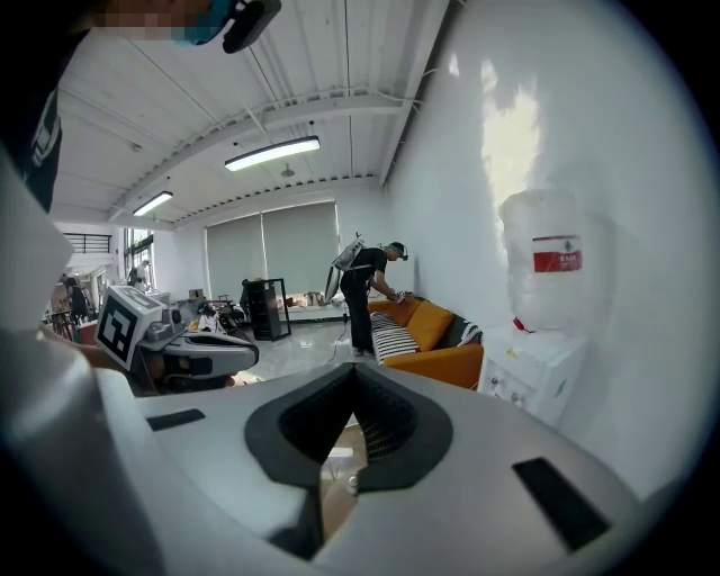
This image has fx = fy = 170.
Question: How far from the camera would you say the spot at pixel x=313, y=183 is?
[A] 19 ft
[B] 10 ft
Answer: [B] 10 ft

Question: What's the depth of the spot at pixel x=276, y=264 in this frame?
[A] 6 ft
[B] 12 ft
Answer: [B] 12 ft

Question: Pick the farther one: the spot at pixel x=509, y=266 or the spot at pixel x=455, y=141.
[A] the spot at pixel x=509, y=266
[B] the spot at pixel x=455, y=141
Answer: [B] the spot at pixel x=455, y=141

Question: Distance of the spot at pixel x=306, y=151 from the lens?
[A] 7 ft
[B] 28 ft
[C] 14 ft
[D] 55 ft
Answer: [A] 7 ft

